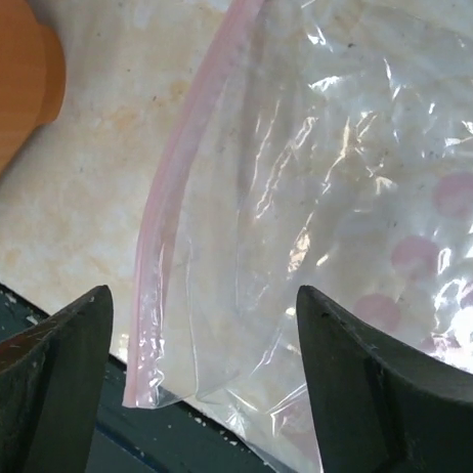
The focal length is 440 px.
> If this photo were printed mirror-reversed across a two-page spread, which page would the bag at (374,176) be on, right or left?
left
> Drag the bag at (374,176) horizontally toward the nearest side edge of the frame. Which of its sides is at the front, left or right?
right
